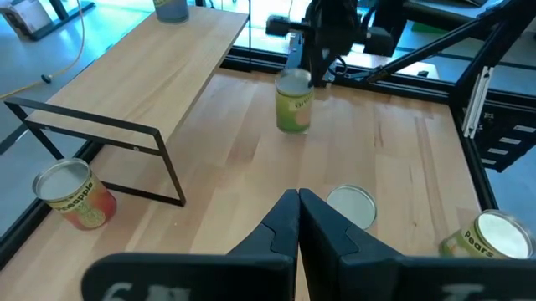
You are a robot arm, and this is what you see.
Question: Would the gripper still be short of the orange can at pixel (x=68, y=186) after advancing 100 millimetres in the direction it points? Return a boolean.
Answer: True

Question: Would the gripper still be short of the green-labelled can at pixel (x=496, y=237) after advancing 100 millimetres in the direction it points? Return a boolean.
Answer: True

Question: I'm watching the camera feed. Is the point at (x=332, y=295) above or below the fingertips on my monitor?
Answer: Below

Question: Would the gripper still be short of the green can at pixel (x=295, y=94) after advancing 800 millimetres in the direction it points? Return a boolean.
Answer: False

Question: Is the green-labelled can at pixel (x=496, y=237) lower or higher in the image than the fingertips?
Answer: Lower

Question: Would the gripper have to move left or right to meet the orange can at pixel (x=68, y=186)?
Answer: Left

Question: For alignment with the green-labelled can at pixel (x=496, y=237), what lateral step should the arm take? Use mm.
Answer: 276 millimetres to the right

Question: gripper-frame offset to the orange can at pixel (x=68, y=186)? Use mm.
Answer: 280 millimetres to the left, then 109 millimetres down, then 222 millimetres forward

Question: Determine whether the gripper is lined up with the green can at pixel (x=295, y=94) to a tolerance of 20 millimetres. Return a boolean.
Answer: False

